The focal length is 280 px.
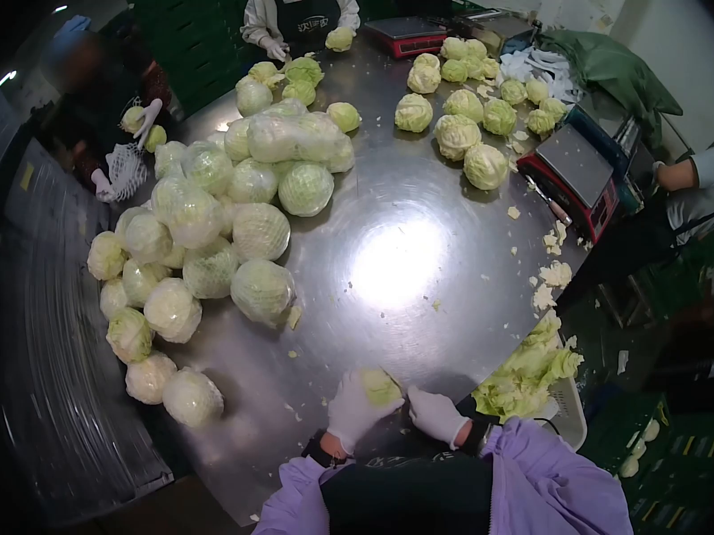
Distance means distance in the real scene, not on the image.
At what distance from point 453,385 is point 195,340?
614 mm

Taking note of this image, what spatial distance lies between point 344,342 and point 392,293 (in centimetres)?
14.4

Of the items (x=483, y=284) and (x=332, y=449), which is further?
(x=483, y=284)

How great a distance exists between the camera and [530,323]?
53.4cm

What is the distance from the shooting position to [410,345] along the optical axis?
0.539 m

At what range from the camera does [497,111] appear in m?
0.638

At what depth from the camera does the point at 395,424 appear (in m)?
0.490

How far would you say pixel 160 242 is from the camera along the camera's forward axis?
47.5cm

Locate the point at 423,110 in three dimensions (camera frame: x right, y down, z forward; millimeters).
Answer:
(176, -425, 638)

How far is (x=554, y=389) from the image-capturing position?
74.5 cm

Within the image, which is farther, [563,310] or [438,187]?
[563,310]

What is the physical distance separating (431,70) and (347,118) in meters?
0.363

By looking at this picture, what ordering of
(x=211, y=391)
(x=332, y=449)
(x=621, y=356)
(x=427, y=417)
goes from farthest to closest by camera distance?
(x=621, y=356)
(x=211, y=391)
(x=427, y=417)
(x=332, y=449)

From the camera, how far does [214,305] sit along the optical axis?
58.7 cm

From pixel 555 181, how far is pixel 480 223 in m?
0.270

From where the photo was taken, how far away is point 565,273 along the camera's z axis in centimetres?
55.3

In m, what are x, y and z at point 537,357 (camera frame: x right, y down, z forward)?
(0.554, 0.283, 0.685)

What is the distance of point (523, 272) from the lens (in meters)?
0.574

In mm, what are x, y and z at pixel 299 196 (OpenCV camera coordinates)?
(-120, -147, 550)

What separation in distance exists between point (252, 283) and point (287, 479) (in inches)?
13.74

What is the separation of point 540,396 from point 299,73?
1422 millimetres

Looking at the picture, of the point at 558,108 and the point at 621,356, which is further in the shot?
the point at 621,356

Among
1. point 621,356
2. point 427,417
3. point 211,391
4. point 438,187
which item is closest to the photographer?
point 427,417
